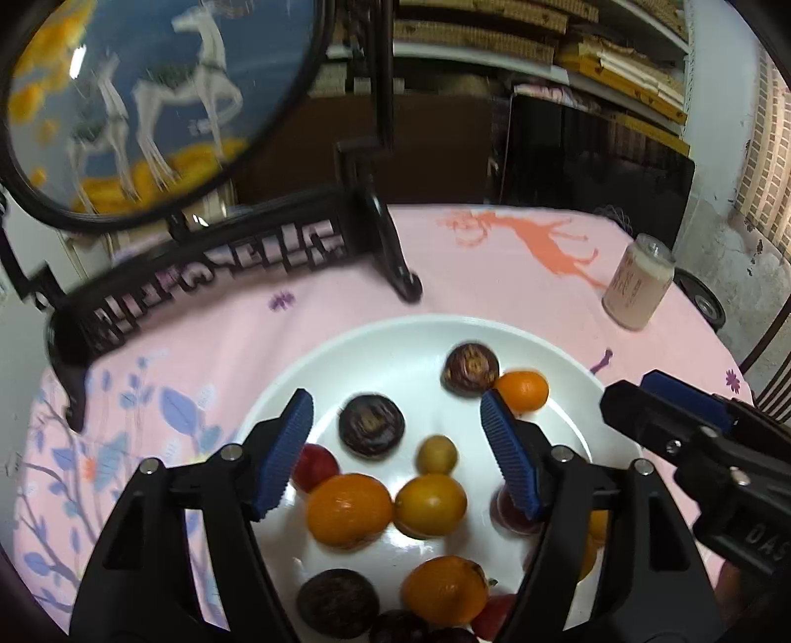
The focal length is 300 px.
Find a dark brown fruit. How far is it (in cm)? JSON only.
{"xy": [470, 369], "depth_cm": 19.9}
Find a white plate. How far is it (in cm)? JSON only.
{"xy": [396, 337], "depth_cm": 21.6}
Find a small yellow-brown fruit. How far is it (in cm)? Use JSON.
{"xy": [436, 454], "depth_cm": 15.9}
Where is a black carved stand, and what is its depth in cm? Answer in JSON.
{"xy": [223, 263], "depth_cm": 24.6}
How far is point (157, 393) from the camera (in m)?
0.191
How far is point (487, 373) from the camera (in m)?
0.197
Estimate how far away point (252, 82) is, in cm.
16.3
